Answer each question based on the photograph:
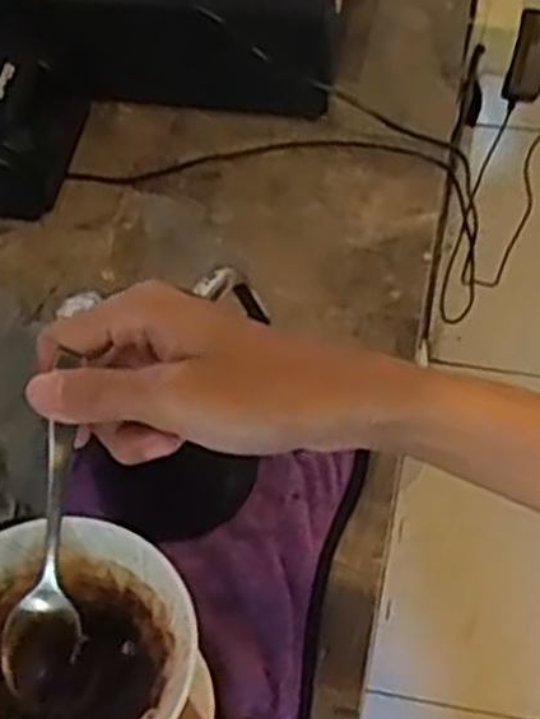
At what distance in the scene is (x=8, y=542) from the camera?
401 millimetres

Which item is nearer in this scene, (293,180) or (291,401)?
(291,401)

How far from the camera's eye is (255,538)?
580 millimetres

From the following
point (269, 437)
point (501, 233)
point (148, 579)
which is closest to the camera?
point (269, 437)

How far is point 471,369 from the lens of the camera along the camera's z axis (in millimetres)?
1726

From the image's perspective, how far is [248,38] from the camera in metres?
0.71

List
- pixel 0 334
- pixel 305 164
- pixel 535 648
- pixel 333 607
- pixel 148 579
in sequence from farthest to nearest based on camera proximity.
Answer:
pixel 535 648 → pixel 305 164 → pixel 0 334 → pixel 333 607 → pixel 148 579

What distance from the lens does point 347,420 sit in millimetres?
362

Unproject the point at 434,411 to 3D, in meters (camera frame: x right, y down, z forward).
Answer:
(0.062, 0.020, 0.367)

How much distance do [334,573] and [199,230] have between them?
28.2cm

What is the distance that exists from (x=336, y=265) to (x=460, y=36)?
270 millimetres

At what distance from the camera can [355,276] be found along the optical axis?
27.51 inches

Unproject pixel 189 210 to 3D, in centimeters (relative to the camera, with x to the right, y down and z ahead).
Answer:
(-6.0, -11.0, 74.0)

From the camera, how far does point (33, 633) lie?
1.264 feet

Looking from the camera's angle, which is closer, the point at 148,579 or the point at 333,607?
the point at 148,579

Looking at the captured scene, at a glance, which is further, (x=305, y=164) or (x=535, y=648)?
(x=535, y=648)

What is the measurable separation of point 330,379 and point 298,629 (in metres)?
0.23

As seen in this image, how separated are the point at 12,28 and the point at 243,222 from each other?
220 millimetres

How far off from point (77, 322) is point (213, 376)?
5.9 centimetres

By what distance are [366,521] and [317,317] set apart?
0.15m

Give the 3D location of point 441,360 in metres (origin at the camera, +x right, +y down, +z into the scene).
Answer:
(0.299, 0.003, 1.709)

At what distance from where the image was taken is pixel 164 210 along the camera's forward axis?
2.431ft

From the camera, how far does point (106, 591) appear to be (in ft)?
1.35
